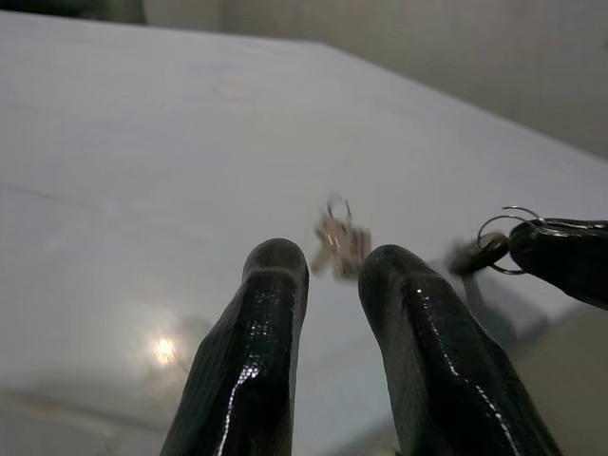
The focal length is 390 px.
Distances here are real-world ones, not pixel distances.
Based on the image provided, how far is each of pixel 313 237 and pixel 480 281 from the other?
3.98 inches

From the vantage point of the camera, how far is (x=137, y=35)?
2.295 feet

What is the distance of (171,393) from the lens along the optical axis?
0.138 meters

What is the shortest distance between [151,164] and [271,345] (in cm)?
24.2

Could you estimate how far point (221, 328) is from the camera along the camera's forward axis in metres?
0.066

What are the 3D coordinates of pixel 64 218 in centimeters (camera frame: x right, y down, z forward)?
(-13.3, -0.5, 20.7)

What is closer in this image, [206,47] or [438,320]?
[438,320]

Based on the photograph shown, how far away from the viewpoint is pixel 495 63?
858 millimetres

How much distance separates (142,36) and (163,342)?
2.354ft

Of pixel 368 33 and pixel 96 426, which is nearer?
pixel 96 426

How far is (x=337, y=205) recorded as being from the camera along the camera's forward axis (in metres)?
0.266

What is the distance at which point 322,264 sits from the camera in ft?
0.695

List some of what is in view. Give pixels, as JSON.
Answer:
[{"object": "key ring", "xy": [503, 237]}]

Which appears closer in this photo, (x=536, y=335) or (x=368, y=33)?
(x=536, y=335)

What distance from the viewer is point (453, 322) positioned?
6.5 cm

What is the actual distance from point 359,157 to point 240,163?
0.112 metres

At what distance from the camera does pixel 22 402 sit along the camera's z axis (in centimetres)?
12.6

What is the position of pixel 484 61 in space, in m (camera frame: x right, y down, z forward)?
(0.402, -0.378, 0.862)
